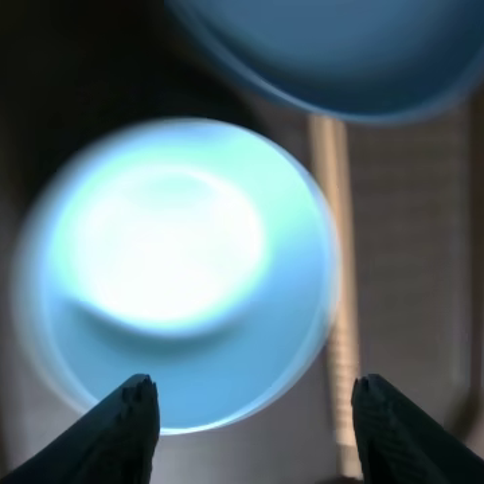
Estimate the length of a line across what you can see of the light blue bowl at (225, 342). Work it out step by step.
True size ≈ 13.6 cm
Edges: (19, 242), (331, 306)
Size in the image = √((331 − 19)² + (306 − 242)²) = 318 px
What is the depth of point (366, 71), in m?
0.226
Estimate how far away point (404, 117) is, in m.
0.187
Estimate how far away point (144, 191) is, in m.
0.195
